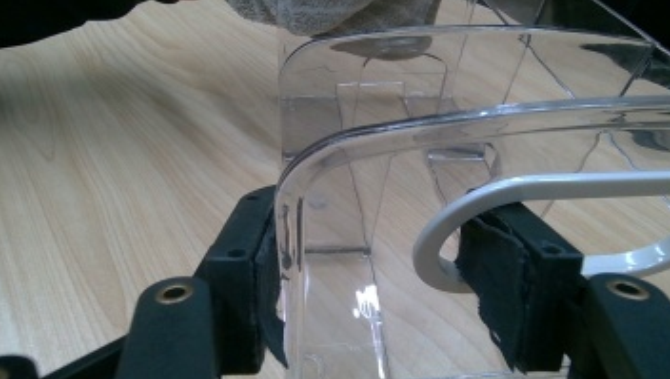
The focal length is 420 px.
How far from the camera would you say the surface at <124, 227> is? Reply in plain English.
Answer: I'd estimate 0.24 m.
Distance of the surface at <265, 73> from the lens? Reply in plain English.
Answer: Depth: 0.36 m.
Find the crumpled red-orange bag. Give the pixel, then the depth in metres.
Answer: There isn't a crumpled red-orange bag in this view.
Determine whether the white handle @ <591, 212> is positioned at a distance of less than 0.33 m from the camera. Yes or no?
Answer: yes
